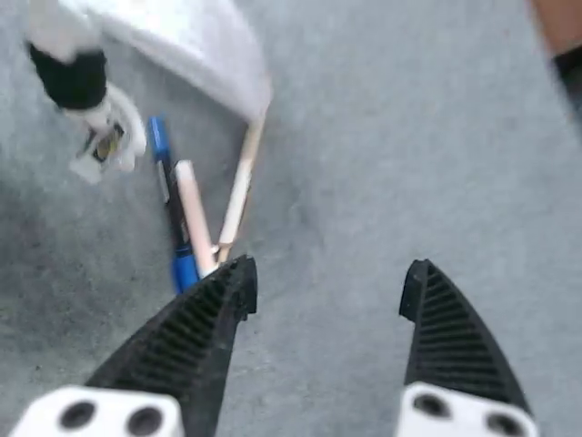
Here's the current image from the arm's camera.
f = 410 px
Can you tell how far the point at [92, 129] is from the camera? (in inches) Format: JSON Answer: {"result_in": 6.8}
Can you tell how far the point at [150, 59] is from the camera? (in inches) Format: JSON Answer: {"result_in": 11.3}
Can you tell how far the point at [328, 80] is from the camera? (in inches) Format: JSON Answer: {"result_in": 12.9}
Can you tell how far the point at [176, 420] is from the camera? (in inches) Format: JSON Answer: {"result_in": 2.8}
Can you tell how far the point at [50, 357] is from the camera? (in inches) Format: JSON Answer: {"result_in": 10.6}
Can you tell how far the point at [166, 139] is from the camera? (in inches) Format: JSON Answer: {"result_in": 11.4}
